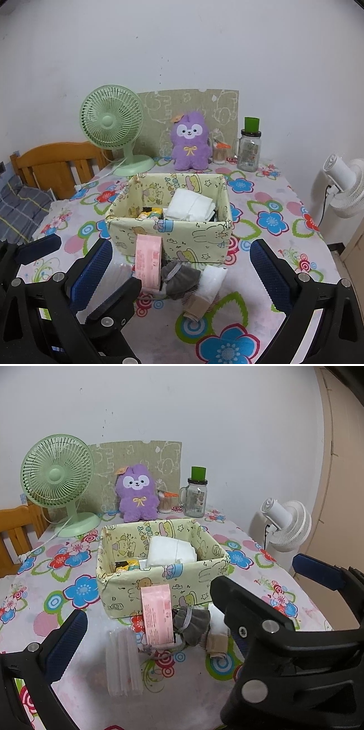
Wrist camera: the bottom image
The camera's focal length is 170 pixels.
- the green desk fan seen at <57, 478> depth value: 34.9 centimetres
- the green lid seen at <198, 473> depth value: 52.0 centimetres
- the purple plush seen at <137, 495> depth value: 53.4 centimetres
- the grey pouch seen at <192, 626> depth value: 22.5 centimetres
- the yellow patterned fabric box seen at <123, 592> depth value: 22.6 centimetres
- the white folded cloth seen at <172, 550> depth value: 30.9 centimetres
